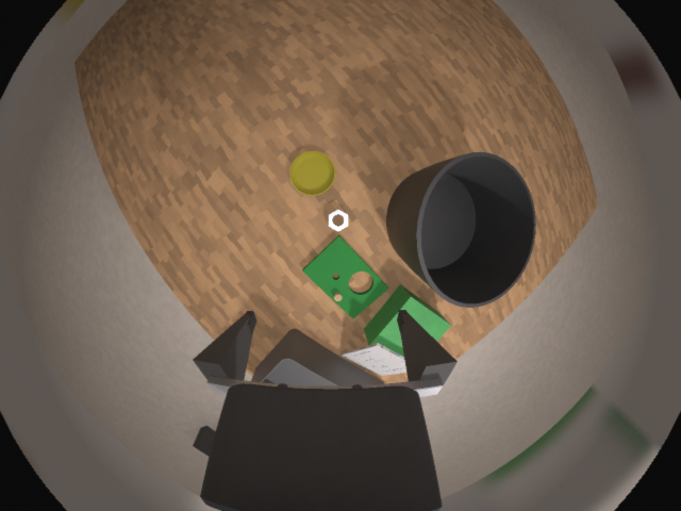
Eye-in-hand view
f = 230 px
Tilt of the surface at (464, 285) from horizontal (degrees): 89
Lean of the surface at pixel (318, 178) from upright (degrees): 90
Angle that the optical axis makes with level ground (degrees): 76
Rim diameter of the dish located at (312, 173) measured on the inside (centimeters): 5.9
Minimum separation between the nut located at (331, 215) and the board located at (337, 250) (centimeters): 0.7
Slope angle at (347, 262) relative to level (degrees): 0
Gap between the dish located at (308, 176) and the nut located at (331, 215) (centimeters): 3.0
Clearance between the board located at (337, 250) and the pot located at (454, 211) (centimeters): 4.3
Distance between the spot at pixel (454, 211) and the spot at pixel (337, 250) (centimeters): 19.2
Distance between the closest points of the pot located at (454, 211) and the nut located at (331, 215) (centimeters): 5.6
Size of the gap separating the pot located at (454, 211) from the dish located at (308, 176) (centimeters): 8.3
